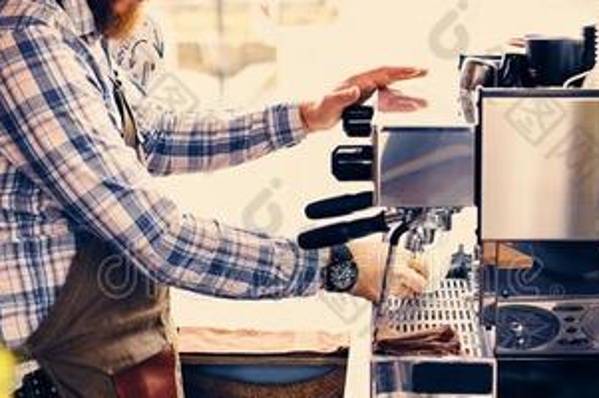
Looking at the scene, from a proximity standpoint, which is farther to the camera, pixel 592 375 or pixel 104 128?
pixel 104 128

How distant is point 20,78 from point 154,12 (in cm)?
108

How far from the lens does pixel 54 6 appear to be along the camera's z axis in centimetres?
270

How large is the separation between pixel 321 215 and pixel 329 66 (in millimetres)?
1299

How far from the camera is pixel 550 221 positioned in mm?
1965

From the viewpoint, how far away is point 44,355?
2722mm

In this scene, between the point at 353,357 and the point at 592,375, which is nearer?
the point at 592,375

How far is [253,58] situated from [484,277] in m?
1.64

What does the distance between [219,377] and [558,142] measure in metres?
1.71

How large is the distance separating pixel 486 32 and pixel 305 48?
0.37 m

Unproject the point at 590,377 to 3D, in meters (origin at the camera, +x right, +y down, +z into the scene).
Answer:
(0.34, 0.21, 2.07)

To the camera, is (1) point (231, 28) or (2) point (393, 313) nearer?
(2) point (393, 313)

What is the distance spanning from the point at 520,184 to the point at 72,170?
840 millimetres

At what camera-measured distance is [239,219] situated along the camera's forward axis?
3.71m

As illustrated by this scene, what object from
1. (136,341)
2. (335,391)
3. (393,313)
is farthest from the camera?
(335,391)

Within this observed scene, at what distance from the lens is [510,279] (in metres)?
2.07

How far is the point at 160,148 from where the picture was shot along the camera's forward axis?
3303 mm

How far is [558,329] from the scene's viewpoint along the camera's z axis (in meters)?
2.07

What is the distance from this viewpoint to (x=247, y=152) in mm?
3306

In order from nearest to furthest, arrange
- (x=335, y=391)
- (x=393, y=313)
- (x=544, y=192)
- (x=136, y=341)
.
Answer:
(x=544, y=192), (x=393, y=313), (x=136, y=341), (x=335, y=391)

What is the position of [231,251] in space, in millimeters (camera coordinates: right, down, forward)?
(-102, 80, 2659)

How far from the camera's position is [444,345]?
2.12 metres

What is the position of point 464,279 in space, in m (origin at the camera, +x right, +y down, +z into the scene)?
(0.25, 0.12, 2.71)
